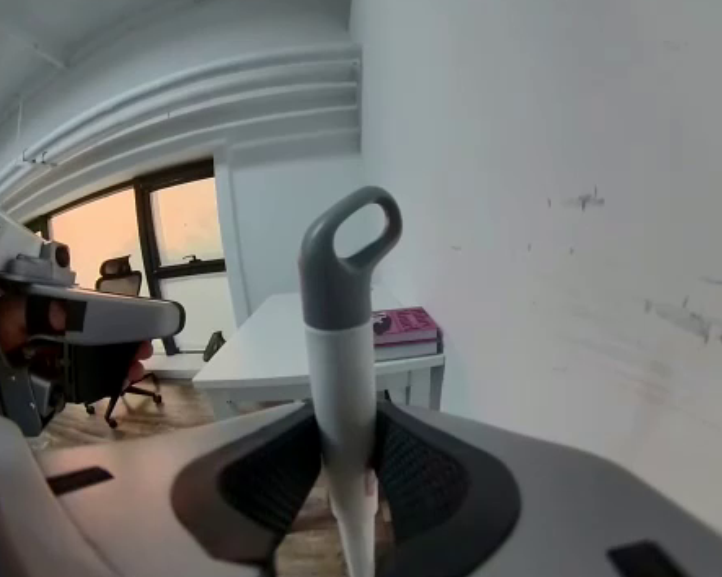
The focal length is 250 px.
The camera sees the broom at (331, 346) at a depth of 8.1 centimeters.
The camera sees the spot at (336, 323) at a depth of 7.9 centimeters.
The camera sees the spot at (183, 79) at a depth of 92.7 centimeters.
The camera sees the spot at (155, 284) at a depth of 191.4 centimeters.
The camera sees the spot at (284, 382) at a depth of 53.4 centimeters.
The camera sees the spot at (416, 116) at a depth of 53.7 centimeters.
